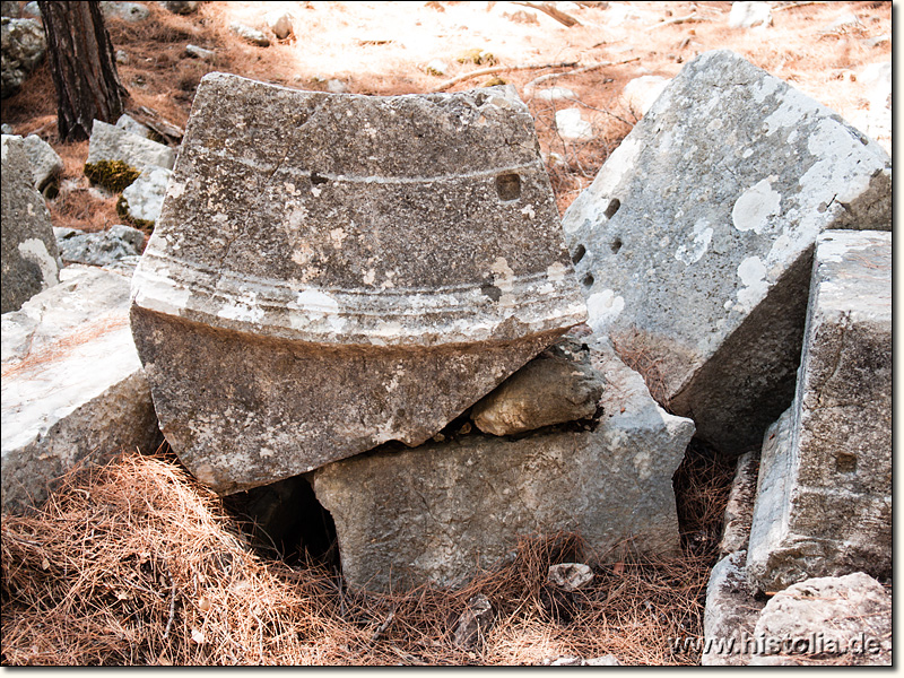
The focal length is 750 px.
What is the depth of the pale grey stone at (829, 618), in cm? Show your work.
Edges: (756, 622), (891, 622)
Actual size ≈ 34.1 cm
Size in the image = 891 - 756 = 135 px
Depth = focal length * actual size / size in the image = 750 * 34.1 / 135 = 189.4 cm
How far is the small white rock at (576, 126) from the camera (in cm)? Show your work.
Edges: (555, 125), (591, 125)
Actual size ≈ 25.3 cm
Size in the image = 591 - 555 = 36 px
Depth = focal length * actual size / size in the image = 750 * 25.3 / 36 = 527.1 cm
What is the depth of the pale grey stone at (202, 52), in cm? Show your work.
Edges: (185, 49), (215, 57)
Actual size ≈ 29.3 cm
Size in the image = sqrt((215 - 185)^2 + (57 - 49)^2) = 31 px
Depth = focal length * actual size / size in the image = 750 * 29.3 / 31 = 708.9 cm
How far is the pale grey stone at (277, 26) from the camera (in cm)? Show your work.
Edges: (280, 10), (280, 39)
Actual size ≈ 28.8 cm
Size in the image = 39 - 10 = 29 px
Depth = focal length * actual size / size in the image = 750 * 28.8 / 29 = 744.8 cm
